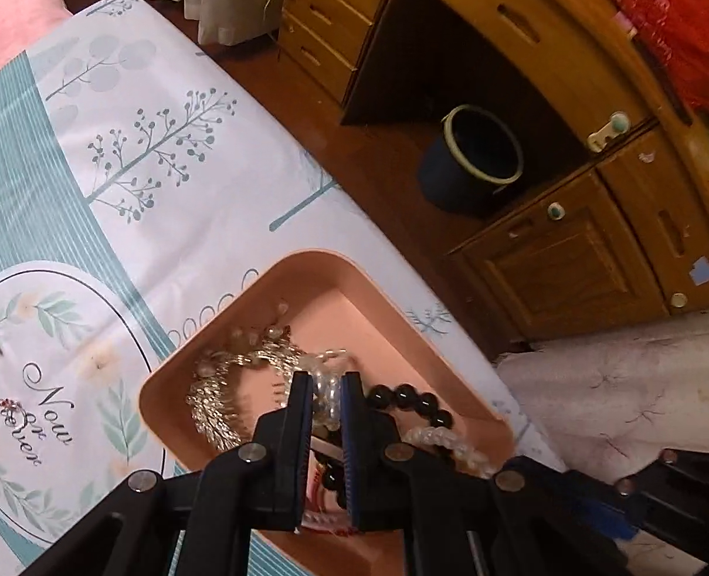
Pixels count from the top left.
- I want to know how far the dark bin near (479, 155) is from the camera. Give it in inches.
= 37.4
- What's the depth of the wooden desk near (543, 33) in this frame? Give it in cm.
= 40.8
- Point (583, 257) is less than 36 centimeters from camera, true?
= no
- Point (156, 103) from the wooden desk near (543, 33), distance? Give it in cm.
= 55.7
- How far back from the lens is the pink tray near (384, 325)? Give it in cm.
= 20.6
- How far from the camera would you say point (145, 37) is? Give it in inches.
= 8.8
